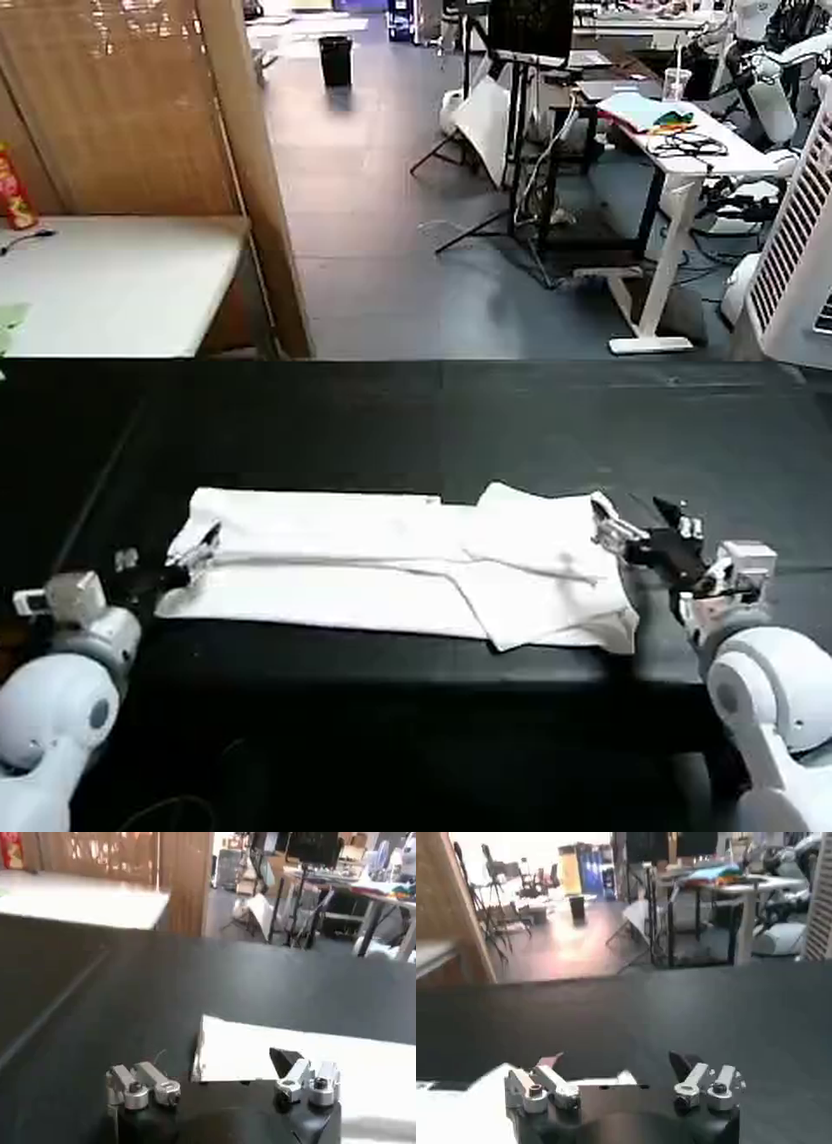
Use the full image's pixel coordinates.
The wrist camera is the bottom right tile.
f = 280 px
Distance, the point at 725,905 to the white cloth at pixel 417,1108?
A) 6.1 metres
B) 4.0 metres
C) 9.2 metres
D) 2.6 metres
B
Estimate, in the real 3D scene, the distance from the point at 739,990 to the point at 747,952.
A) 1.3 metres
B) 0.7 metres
A
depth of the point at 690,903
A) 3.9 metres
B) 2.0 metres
A
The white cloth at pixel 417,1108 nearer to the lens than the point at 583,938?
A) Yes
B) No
A
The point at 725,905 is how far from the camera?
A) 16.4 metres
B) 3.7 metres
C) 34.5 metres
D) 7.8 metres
B
